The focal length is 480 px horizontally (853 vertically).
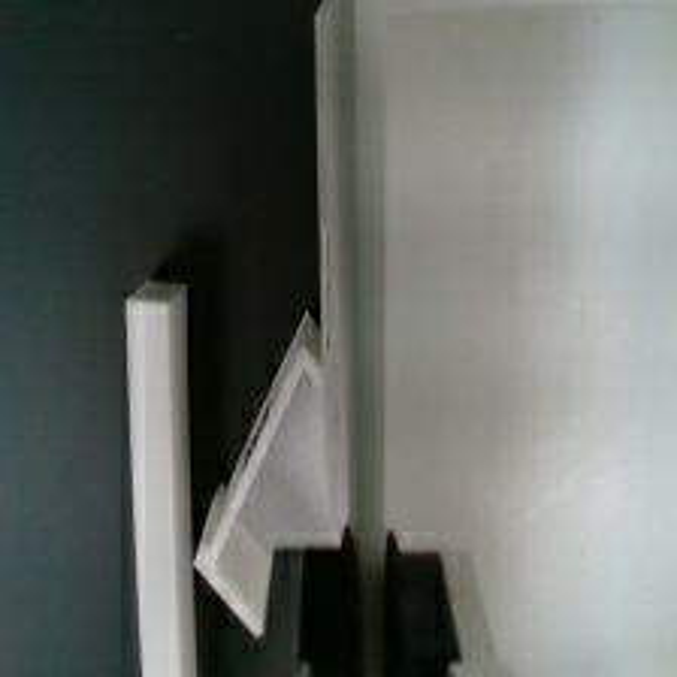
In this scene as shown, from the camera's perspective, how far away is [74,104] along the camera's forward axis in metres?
0.246

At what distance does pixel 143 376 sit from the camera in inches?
9.23

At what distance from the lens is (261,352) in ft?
0.875

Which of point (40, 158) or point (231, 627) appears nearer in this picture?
point (40, 158)

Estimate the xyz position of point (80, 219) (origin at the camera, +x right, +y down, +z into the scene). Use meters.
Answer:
(-0.139, -0.034, 0.254)

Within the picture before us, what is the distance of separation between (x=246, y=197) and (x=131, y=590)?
0.148 m

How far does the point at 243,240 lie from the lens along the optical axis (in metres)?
0.259

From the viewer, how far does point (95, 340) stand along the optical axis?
0.263m

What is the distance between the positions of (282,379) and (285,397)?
0.016 metres

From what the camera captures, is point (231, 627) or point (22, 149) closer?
point (22, 149)

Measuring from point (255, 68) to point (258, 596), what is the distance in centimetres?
15.5

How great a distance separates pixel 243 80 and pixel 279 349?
8.3cm

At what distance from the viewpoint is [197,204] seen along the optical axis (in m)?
0.255

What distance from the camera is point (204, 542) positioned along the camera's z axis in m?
0.242

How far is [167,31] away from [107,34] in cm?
3.0

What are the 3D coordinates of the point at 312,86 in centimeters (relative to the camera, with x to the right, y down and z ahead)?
(-1.6, -7.3, 24.9)

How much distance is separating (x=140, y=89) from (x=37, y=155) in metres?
0.058

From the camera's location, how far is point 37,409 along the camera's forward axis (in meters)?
0.267

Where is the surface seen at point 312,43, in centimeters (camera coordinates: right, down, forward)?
(-1.6, -8.4, 24.6)

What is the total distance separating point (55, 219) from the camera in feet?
0.832
